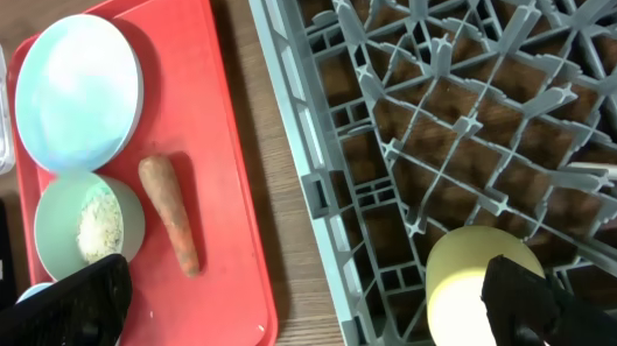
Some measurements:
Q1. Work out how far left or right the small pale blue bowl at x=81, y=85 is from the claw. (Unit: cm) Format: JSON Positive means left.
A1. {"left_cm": 26.6}

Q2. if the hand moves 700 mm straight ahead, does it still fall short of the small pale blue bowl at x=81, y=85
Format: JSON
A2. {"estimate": false}

